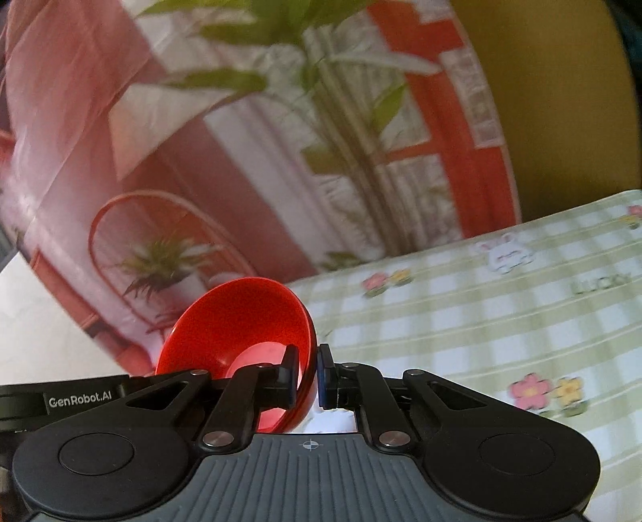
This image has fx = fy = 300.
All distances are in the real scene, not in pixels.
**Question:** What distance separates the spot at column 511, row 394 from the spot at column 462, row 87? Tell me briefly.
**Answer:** Around 14.9 inches.

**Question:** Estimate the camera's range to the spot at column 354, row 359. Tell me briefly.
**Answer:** Depth: 13.8 inches.

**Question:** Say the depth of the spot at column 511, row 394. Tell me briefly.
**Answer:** Estimated at 8.4 inches.

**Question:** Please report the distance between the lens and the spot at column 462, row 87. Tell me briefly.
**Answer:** About 12.0 inches from the camera.

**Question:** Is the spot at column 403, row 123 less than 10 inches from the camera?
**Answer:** no

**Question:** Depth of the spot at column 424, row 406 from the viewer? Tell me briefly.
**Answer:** Roughly 2.6 inches from the viewpoint.

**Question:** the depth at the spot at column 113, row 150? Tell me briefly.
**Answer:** 17.1 inches.

